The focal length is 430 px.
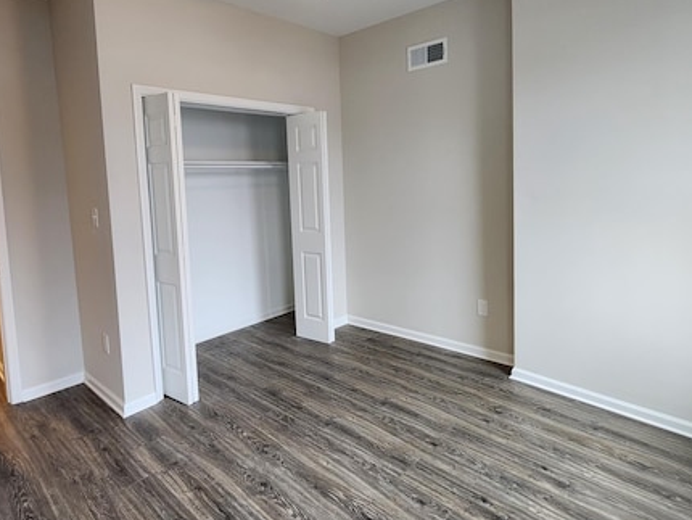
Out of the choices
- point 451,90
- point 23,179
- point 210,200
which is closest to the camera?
point 23,179

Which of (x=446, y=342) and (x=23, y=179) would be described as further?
(x=446, y=342)

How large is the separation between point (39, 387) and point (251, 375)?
1.50 m

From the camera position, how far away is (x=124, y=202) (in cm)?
266

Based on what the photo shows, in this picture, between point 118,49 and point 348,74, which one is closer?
point 118,49

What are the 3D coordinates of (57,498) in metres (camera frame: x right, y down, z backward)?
(-1.42, 1.15, -2.13)

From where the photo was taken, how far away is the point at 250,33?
3.25 metres

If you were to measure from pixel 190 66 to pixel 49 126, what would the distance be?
1097 millimetres

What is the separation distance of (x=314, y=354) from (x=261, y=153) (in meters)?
2.07

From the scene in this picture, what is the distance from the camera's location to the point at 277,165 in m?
4.10

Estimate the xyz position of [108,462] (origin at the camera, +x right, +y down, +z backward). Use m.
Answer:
(-1.31, 1.10, -2.39)

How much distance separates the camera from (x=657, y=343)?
102 inches

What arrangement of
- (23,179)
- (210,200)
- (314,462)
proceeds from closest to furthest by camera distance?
(314,462) → (23,179) → (210,200)

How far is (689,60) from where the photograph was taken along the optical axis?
87.4 inches

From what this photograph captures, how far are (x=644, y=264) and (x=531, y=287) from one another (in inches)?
26.1

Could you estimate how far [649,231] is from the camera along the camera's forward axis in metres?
2.49

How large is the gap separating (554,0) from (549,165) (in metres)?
1.01

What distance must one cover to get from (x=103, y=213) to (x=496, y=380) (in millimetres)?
2926

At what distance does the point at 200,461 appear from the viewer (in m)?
2.39

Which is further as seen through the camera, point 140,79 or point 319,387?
point 319,387

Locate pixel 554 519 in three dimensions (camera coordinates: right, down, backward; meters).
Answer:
(0.90, 1.11, -2.00)

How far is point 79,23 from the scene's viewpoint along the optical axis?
8.29 ft

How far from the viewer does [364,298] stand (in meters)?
4.29
